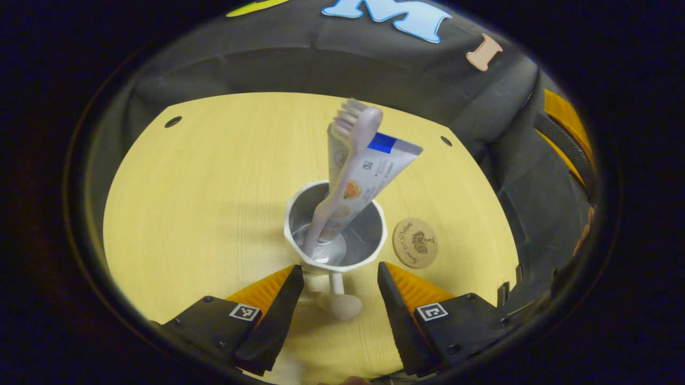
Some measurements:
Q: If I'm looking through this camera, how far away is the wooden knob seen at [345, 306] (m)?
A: 0.110 meters
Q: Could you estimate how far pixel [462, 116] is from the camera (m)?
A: 0.541 meters
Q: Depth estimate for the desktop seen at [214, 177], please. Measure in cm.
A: 23.1 centimeters
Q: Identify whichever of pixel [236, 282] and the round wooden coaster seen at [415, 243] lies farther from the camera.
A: the round wooden coaster seen at [415, 243]
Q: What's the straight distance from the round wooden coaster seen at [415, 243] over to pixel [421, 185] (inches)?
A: 6.2 inches
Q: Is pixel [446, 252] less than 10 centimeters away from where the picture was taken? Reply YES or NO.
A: NO
